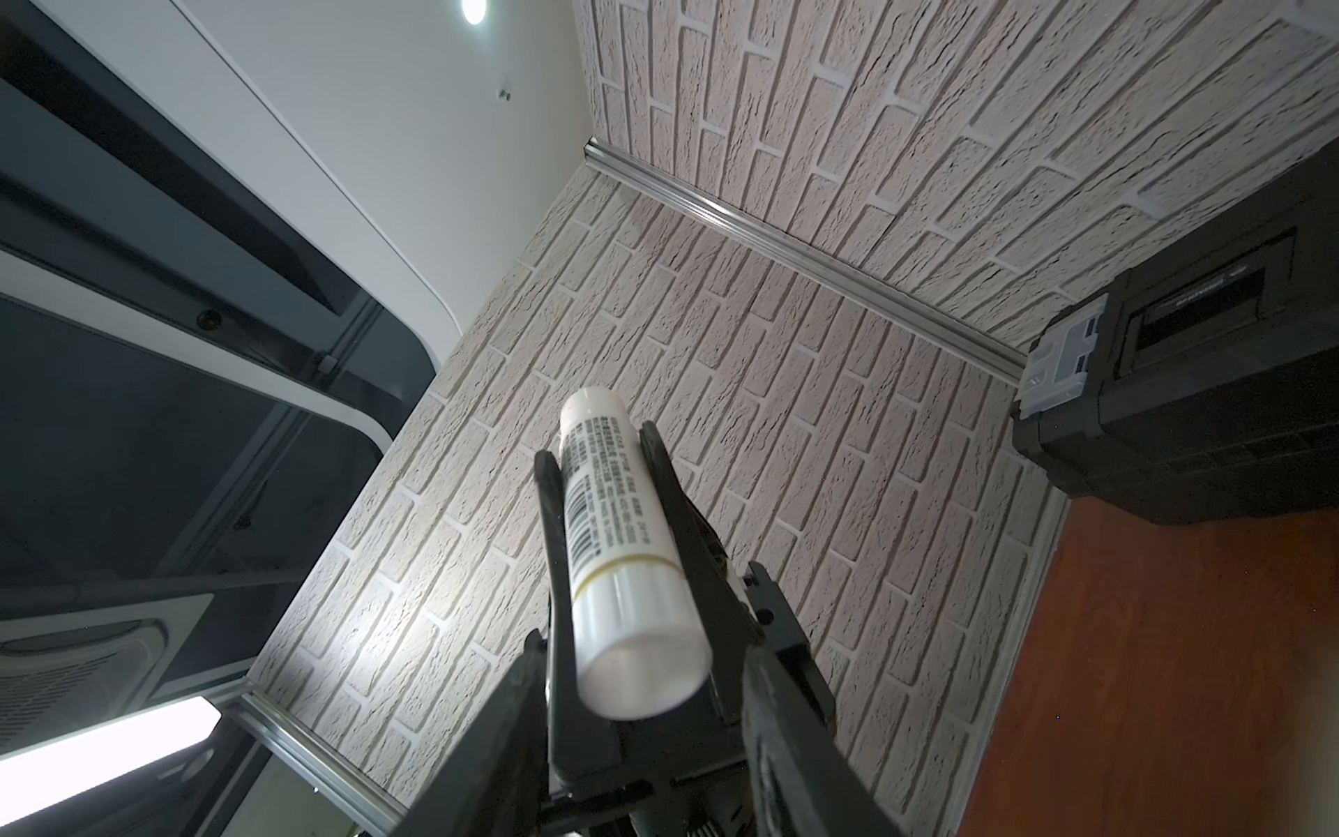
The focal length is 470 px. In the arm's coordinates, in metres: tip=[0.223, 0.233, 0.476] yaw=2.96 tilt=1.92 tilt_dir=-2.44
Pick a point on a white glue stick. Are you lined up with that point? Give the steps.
White glue stick: at (644, 649)
Going straight down, the gripper lands at: (649, 678)
Gap right in the picture ≈ 0.005 m
Gap up in the picture ≈ -0.016 m, ignoring height (the point only appears above the landing spot because of the viewpoint)
Picture right, in the arm's axes = (cos(yaw), sin(yaw)) = (cos(2.96), sin(2.96)) = (-0.984, 0.181)
Picture up, in the arm's axes = (-sin(yaw), cos(yaw)) = (-0.181, -0.984)
Move = gap right · picture right + gap up · picture up = 0.005 · (-0.984, 0.181) + (-0.016) · (-0.181, -0.984) = (-0.002, 0.017) m
Goal = tip + move = (0.223, 0.233) + (-0.002, 0.017) = (0.221, 0.250) m
Length of the move = √((-0.002)² + 0.017²) = 0.017 m
Lined up (within 0.02 m)? 0.017 < 0.02, so yes
